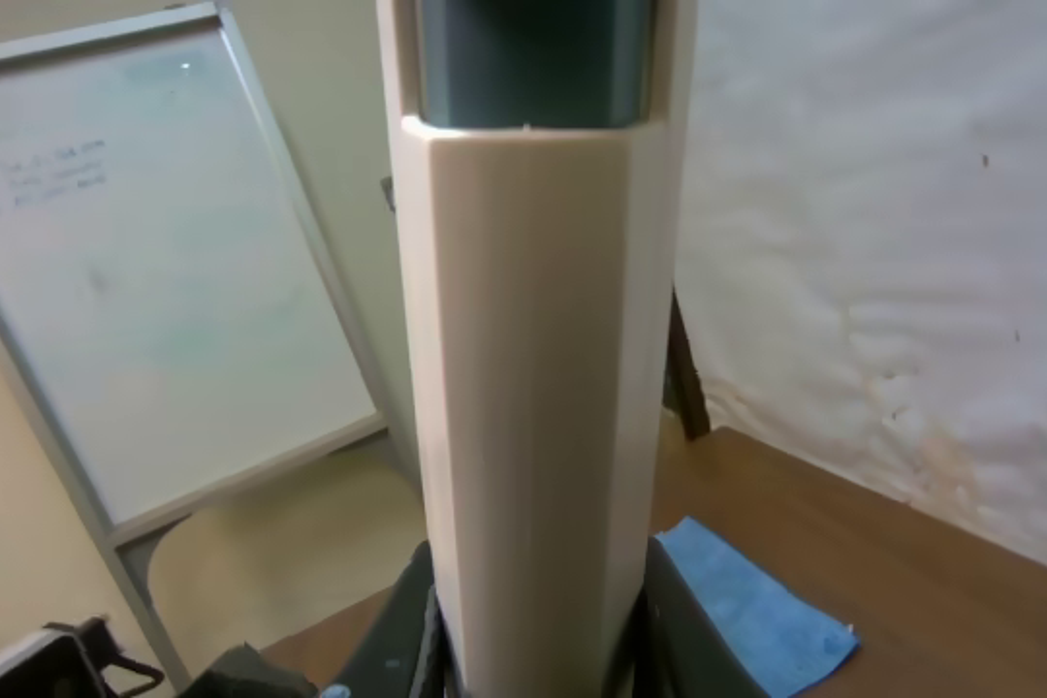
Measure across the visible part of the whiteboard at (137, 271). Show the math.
True size ≈ 99.3 cm
Endpoints: (41, 36), (228, 492)
Size in the image = √((228 − 41)² + (492 − 36)²) = 493 px
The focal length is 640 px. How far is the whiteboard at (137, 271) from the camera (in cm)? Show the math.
Distance = focal length × true size / size in the image = 640 × 99.3 / 493 = 128.9 cm
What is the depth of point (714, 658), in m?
0.067
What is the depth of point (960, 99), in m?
0.502
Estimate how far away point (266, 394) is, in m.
1.452
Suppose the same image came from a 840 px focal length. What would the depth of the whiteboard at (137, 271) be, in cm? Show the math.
Distance = focal length × true size / size in the image = 840 × 99.3 / 493 = 169.2 cm
